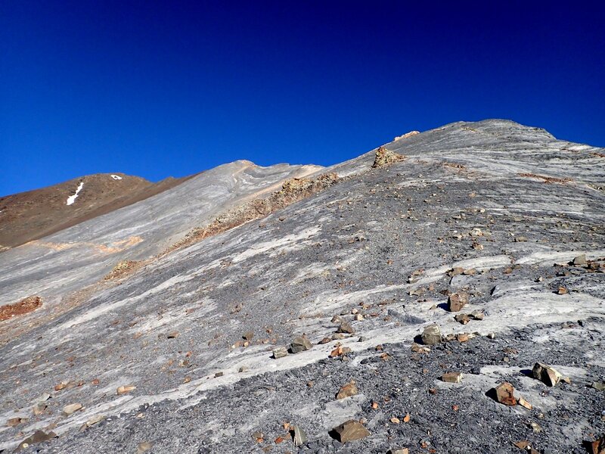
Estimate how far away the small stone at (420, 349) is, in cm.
612.5
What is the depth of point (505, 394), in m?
4.602
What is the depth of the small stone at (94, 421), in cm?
636.3
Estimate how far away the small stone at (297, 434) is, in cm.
474.2
